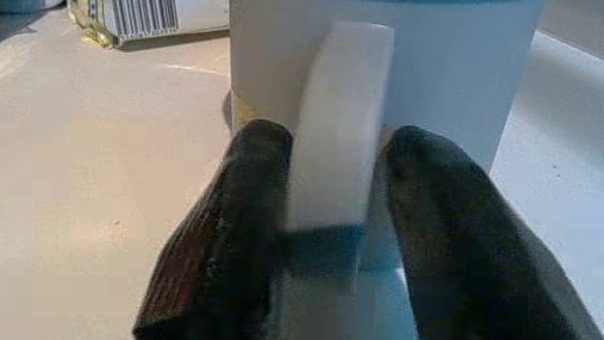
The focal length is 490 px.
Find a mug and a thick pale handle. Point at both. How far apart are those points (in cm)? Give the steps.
Mug: at (377, 22), depth ≈ 9.2 cm
Thick pale handle: at (344, 92), depth ≈ 7.7 cm
Offset in the image plane ≈ 1.6 cm
Depth offset = 9.2 - 7.7 = 1.5 cm
Distance = √(offset in the image plane² + depth offset²) = √(1.6² + 1.5²) = 2.2 cm
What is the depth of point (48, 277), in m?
0.117
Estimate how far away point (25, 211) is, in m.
0.135
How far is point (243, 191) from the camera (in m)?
0.072
